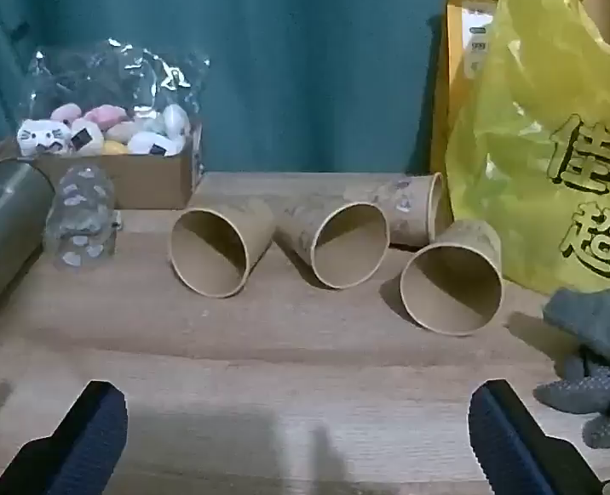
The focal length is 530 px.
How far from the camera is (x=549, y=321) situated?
30.9 cm

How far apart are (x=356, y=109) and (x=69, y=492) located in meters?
0.57

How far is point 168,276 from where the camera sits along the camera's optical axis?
0.44 metres

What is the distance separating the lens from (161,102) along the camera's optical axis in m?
0.57

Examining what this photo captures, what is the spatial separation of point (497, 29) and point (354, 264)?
232 millimetres

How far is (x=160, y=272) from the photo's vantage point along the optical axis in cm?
44.4

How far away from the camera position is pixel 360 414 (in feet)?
0.99

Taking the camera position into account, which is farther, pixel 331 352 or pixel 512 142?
pixel 512 142

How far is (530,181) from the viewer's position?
1.336ft

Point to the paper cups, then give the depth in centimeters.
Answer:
[212, 241], 44.6 centimeters

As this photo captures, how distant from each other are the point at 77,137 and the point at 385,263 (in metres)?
0.35

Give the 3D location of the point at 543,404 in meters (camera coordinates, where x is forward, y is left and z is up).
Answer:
(0.293, -0.150, -0.098)

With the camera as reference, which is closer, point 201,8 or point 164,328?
point 164,328

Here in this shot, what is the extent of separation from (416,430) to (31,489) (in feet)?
0.83

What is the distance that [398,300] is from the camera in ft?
1.31

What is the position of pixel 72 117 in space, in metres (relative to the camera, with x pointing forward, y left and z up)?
(0.538, 0.262, 0.147)

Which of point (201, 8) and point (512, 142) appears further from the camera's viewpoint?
point (201, 8)

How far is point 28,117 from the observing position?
550mm
